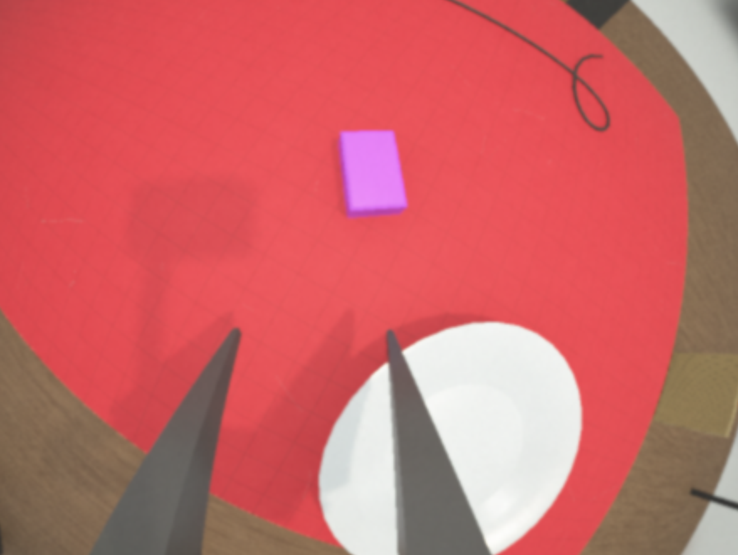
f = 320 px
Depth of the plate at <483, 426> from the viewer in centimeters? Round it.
17 cm
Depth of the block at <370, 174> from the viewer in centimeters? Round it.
16 cm
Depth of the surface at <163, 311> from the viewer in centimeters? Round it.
15 cm
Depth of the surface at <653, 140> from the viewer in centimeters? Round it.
24 cm
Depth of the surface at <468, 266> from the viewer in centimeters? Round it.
18 cm
